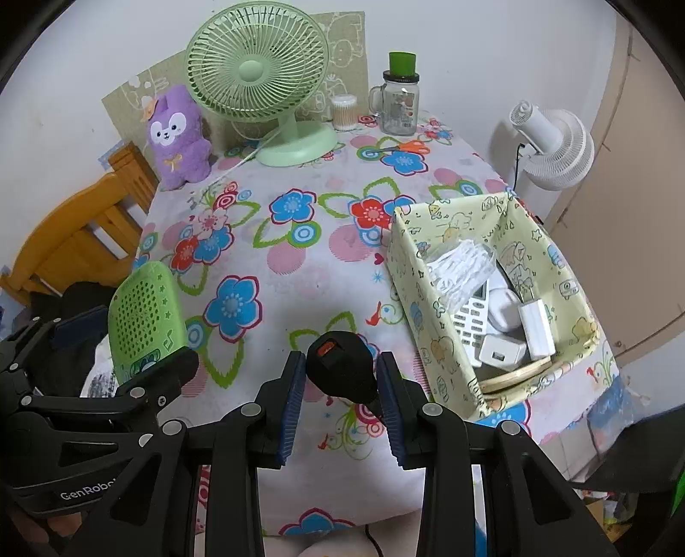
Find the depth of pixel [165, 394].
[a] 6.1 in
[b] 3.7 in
[b]
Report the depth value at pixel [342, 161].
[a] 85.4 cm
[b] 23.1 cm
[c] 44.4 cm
[c]
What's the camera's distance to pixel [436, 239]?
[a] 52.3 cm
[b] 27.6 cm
[b]
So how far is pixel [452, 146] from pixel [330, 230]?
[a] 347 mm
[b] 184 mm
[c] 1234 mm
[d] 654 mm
[a]
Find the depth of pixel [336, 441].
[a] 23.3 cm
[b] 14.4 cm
[a]
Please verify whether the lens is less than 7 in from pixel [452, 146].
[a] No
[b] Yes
[a]
